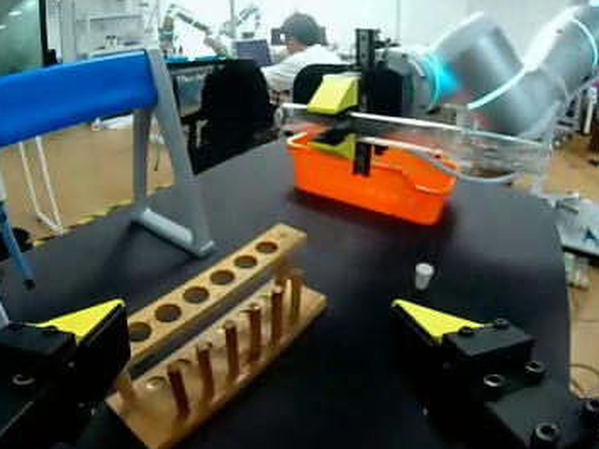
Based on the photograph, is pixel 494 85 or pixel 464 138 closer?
pixel 464 138

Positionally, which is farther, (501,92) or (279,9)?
(279,9)

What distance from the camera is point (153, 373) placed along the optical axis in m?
0.285

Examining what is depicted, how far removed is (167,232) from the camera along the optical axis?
1.635 ft

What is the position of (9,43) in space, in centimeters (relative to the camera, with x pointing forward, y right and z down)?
(357.3, -432.9, -260.9)

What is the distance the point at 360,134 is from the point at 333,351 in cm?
21.4

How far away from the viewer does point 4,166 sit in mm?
2690

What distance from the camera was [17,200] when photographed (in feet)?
7.015

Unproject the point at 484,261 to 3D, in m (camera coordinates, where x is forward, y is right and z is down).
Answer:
(0.473, 0.268, 0.061)

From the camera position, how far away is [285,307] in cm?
37.7

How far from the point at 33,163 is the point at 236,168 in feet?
10.628

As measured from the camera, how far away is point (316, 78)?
337mm

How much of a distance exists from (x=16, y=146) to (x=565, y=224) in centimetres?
527.2

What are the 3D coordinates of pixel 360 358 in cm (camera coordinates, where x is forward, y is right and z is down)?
(33.7, 6.2, 13.3)

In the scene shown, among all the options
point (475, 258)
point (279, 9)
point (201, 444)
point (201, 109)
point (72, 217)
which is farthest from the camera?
point (279, 9)

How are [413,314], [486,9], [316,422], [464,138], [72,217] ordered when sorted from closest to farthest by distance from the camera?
1. [413,314]
2. [464,138]
3. [316,422]
4. [72,217]
5. [486,9]

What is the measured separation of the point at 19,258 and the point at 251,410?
0.819ft

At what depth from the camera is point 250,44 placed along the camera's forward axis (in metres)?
2.201

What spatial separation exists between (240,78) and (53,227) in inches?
57.89

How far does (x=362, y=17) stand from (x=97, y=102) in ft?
18.057

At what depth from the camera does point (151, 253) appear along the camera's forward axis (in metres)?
0.470

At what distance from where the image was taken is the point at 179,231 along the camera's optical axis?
495mm
